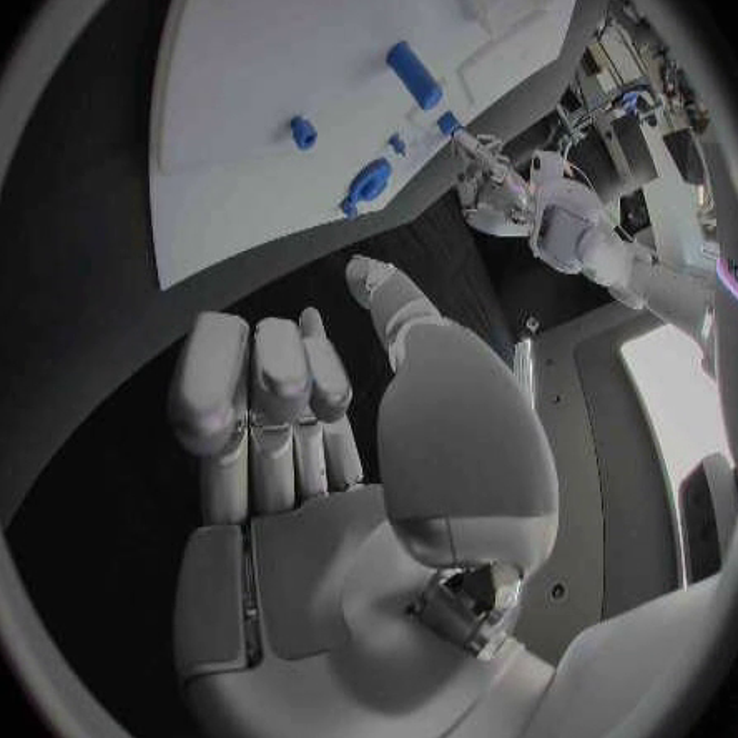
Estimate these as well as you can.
Quick check: how far is point (339,128) from point (536,308) (metres)?

The distance separating point (339,128) and point (536,308) is roughly 2.991m.

Camera-to-point (371,196) range (metres)?

The range from the camera to point (371,196) is 0.250m.

What's the camera depth reading for point (339,128) (metres)?

The camera is separated from point (339,128) by 0.131m.

Depth estimate for point (451,290), please. Measure in metres.

Measured from the camera, point (451,290) is 1.600m away.

How far is point (215,208) located from point (228,226) (metres)?

The estimated distance from point (228,226) to point (215,208) is 0.030m.

Is point (536,308) nearer to the point the photo was taken from than point (228,226)?

no

Range to point (215,208) (metres)?

The scene depth at point (215,208) is 0.119m.

From the camera, how far is point (416,150) (metres)?

In this image, the depth of point (416,150) is roughly 0.251m.

